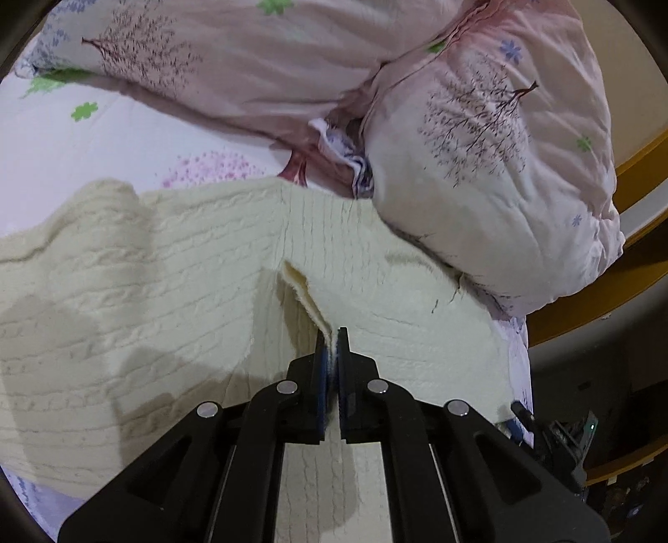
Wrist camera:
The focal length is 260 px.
Given 0.1m, is the spot at (480, 167) nearer the camera than that? Return a boolean. False
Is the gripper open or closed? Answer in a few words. Nearly closed, pinching fabric
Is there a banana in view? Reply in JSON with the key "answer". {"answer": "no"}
Tell me which of the spot at pixel (176, 286) and the spot at pixel (324, 104) is more distant from the lens. The spot at pixel (324, 104).
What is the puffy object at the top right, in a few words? A pale pink pillow with a tree print
From the spot at pixel (145, 313), how far is the spot at (480, 167)? About 0.265m.
the depth at the spot at pixel (282, 314)? About 0.151m.
